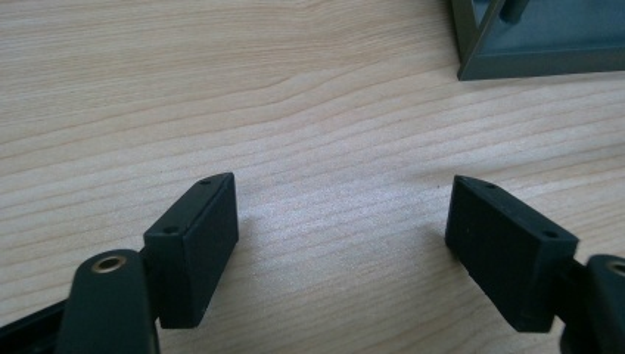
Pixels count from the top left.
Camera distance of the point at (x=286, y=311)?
0.100 meters.

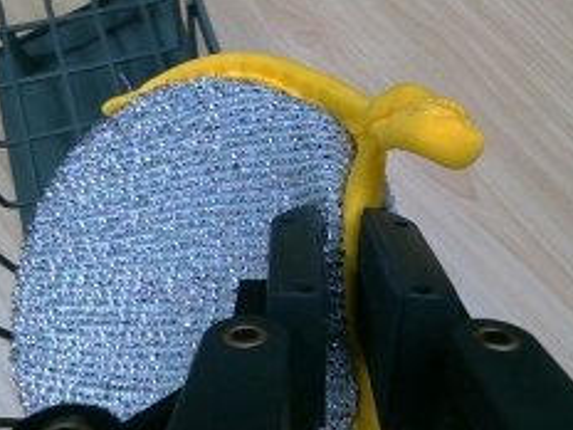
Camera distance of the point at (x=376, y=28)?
0.304 meters.

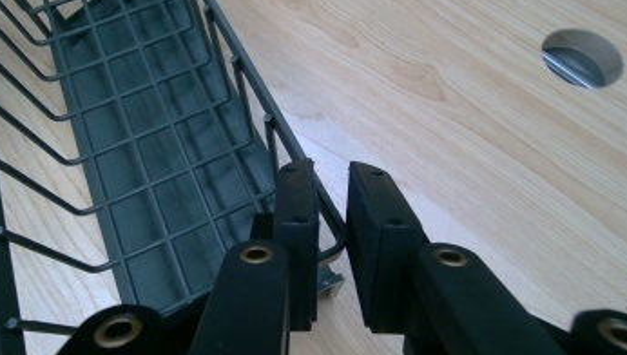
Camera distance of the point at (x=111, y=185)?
0.207 meters.

